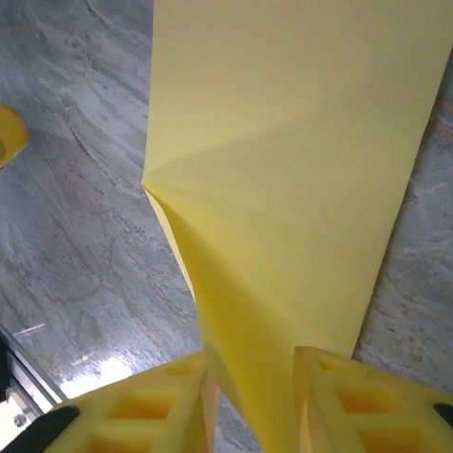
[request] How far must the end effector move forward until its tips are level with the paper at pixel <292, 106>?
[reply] About 0.036 m.
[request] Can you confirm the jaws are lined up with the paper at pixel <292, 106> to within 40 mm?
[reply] No.
